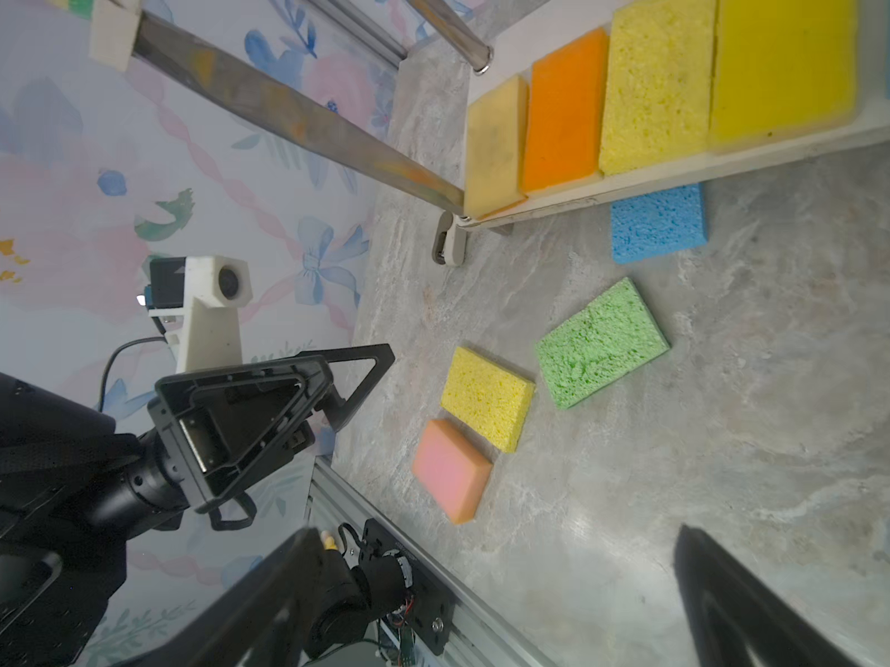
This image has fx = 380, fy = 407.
1. From end to end, how long is the green sponge at (610, 338)? No need to be exact.
Approximately 12 cm.
2. The green sponge at (610, 338) — how wide is it in reality? No need to be exact.
Around 7 cm, I'd say.
3. What would a ruler say the orange sponge at (569, 73) is, lengthwise? No need to be exact.
Around 12 cm, longest side.
4. The pale yellow sponge at (487, 394) width? No need to be exact.
Around 8 cm, I'd say.
5. Measure the straight-line distance from the pale yellow sponge at (487, 394) to the green sponge at (610, 338). No need to be exact.
It comes to 16 cm.
